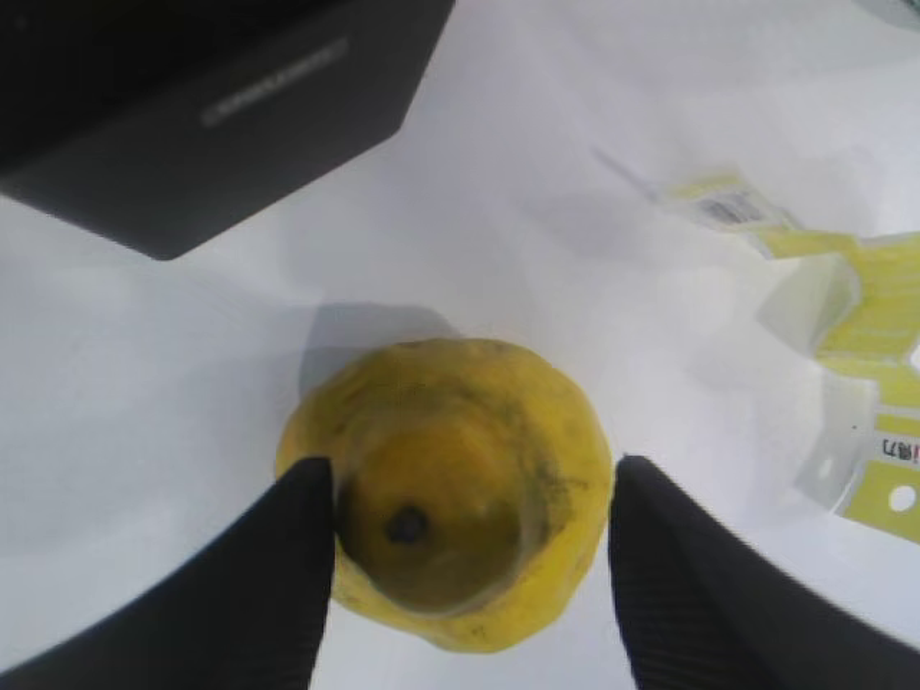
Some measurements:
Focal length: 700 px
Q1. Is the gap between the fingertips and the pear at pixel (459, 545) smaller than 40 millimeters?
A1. yes

